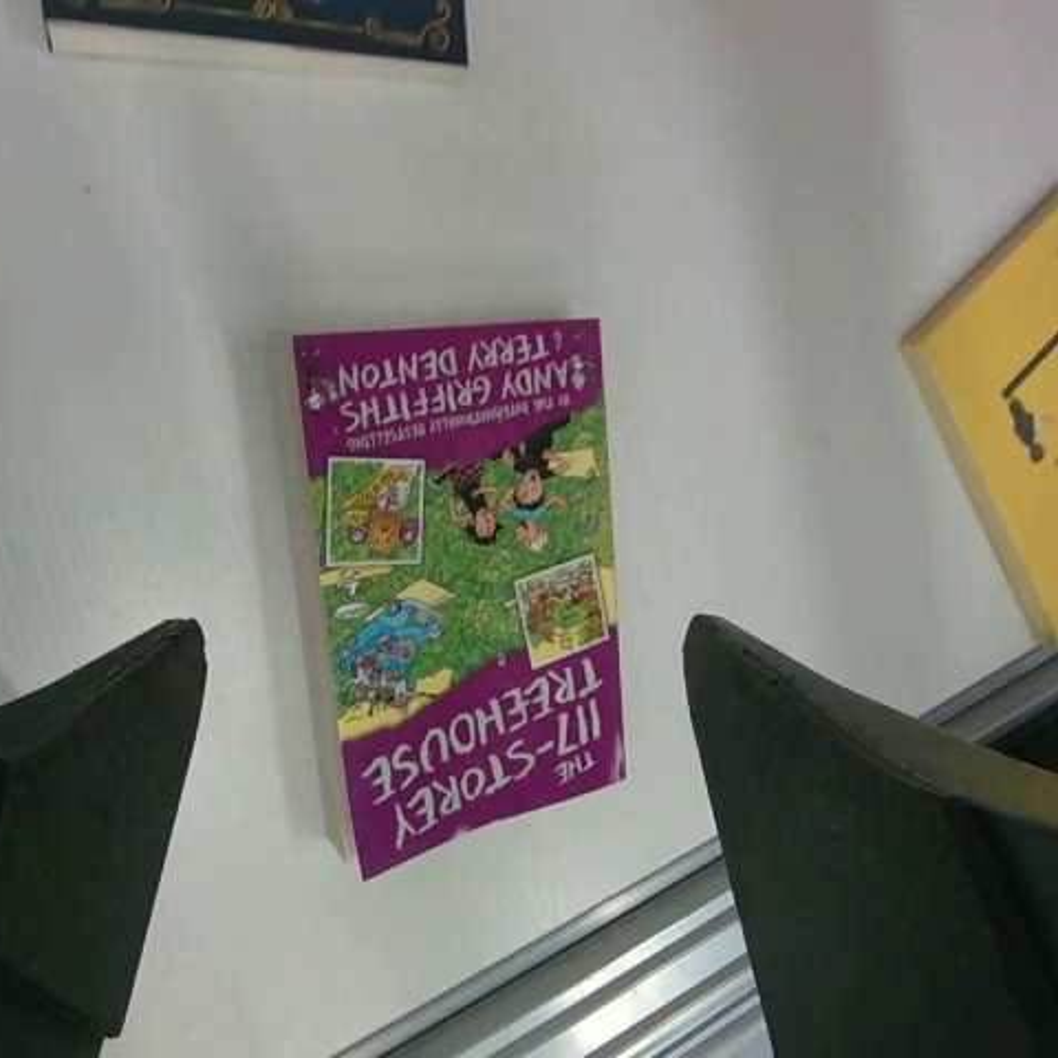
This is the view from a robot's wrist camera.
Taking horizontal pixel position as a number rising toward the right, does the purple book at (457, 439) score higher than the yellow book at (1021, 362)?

No

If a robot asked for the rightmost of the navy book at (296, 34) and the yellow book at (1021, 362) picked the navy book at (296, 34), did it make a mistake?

Yes

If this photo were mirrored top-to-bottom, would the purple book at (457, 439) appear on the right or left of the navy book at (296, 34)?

Right

